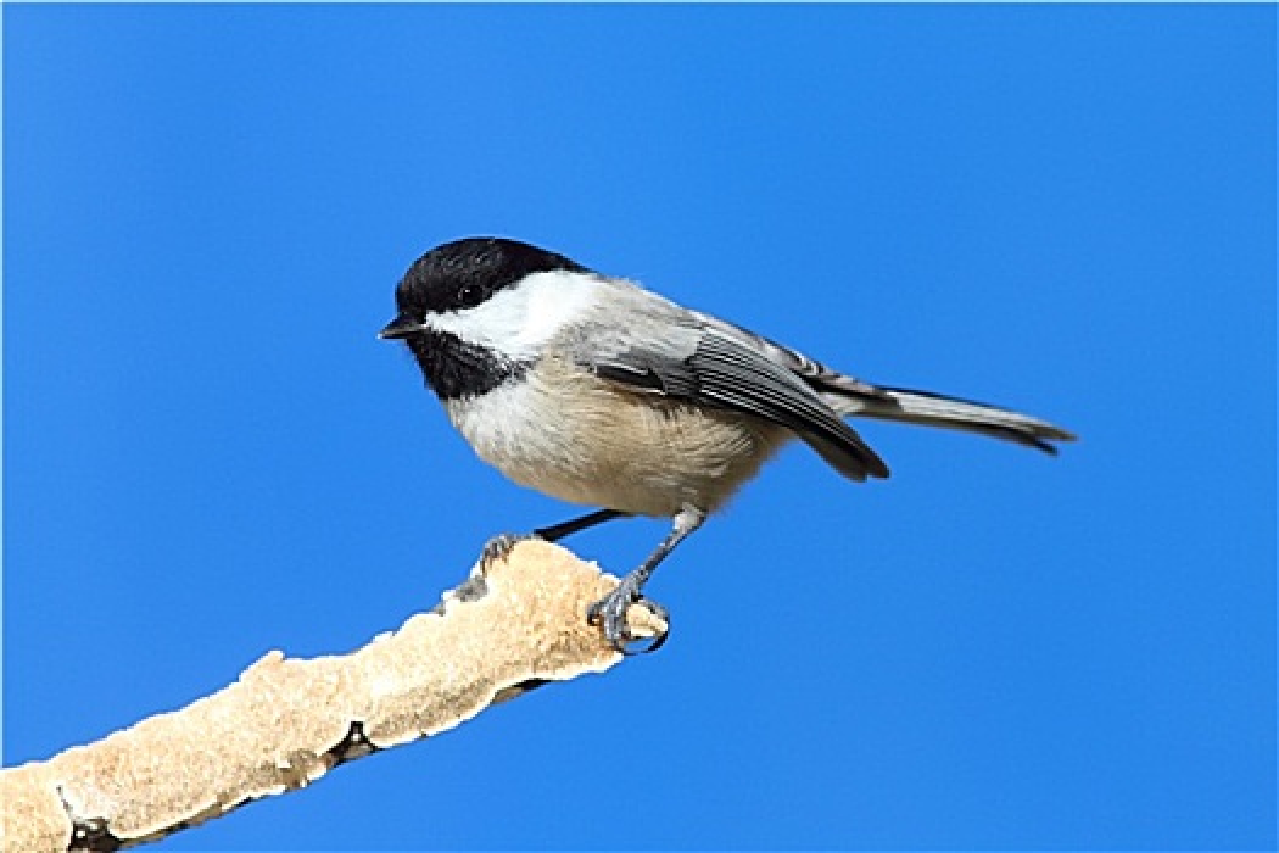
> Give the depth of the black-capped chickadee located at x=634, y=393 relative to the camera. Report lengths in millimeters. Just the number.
453
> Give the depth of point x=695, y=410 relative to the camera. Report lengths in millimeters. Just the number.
461
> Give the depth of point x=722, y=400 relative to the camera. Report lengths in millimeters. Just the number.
463
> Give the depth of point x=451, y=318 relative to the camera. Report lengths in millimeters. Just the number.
437
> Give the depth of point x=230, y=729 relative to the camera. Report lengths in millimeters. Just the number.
336
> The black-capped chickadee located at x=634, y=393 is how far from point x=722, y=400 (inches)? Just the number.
0.8
